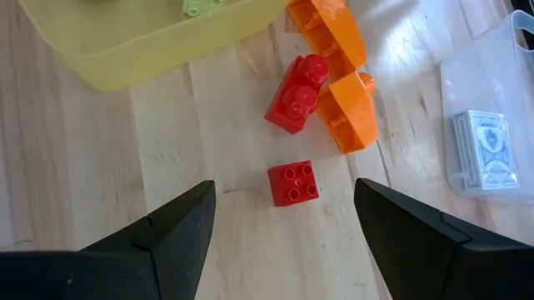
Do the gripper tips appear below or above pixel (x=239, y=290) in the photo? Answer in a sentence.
In the photo, the gripper tips are above pixel (x=239, y=290).
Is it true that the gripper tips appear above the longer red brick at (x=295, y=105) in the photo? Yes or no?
No.
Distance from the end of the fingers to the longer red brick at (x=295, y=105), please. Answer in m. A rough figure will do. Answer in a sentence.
The distance separating the longer red brick at (x=295, y=105) from the fingertips is 0.12 meters.
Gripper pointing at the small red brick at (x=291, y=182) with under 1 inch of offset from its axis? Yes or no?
no
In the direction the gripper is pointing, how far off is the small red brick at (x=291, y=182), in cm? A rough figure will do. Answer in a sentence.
The along-axis distance from the fingertips to the small red brick at (x=291, y=182) works out to 9 centimeters.
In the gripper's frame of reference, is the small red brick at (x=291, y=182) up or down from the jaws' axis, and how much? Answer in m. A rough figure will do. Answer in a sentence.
The gripper's vertical error to the small red brick at (x=291, y=182), expressed in its own frame, is 0.04 meters down.
